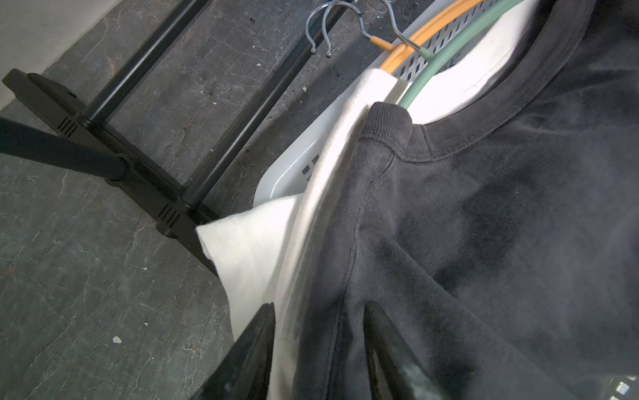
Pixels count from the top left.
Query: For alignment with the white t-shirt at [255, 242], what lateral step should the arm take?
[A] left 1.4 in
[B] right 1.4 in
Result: [A]
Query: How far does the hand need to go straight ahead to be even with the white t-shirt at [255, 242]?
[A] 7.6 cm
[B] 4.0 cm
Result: [B]
